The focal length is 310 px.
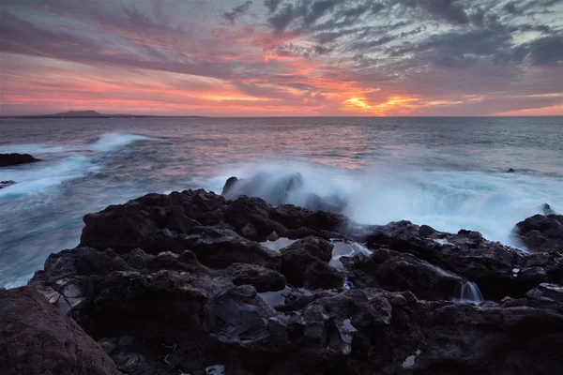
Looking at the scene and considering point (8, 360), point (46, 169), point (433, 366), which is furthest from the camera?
point (46, 169)

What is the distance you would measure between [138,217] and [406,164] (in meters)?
22.6

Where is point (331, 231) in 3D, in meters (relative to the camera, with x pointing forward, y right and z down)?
(10.23, 1.64, 1.43)

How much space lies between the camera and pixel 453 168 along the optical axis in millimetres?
24047

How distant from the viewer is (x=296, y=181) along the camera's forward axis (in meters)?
14.9

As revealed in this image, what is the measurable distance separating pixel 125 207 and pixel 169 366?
5372mm

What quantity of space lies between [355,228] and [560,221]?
6.49 meters

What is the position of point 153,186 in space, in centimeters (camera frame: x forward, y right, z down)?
(1958, -801, -9)

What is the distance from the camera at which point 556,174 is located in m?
21.2

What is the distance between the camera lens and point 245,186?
14.7 m

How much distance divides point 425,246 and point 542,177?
59.5 feet

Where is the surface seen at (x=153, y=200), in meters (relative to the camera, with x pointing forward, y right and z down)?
(9.66, -3.95, 0.39)

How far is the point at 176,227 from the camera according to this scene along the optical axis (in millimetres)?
8844

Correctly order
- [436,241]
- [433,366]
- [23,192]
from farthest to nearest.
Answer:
[23,192] > [436,241] > [433,366]

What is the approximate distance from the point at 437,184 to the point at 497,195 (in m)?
3.19

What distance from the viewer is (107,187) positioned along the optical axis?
19.2 m

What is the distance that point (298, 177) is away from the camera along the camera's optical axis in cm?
1536

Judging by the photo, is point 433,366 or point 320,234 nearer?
point 433,366

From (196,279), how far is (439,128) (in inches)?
3414

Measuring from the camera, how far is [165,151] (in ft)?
123

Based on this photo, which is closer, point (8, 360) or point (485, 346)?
point (8, 360)

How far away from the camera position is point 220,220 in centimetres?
977
